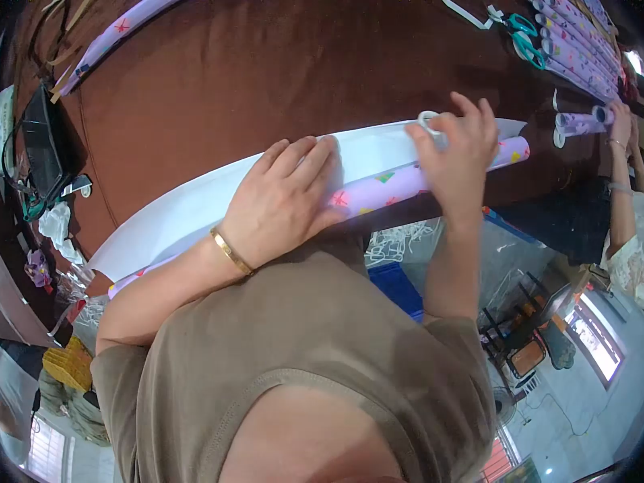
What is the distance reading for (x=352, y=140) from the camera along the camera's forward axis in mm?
257

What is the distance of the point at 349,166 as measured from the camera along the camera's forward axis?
275 millimetres

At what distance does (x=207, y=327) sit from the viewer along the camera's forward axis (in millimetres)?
175

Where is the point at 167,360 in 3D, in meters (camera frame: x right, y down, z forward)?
(-0.124, 0.097, 0.154)

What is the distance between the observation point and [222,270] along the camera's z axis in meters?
0.21

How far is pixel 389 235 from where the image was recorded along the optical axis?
4.188 ft

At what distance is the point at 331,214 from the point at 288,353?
14.8 cm

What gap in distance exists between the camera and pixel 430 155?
231 millimetres

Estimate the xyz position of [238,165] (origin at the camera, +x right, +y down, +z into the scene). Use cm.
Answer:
(-9.0, -8.2, 24.8)

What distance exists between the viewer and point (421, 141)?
23.1 cm

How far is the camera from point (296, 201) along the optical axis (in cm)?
21.7

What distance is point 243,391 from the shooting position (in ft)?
0.48

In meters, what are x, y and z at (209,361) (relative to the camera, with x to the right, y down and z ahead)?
(-0.085, 0.091, 0.158)

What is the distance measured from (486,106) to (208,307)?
365 mm
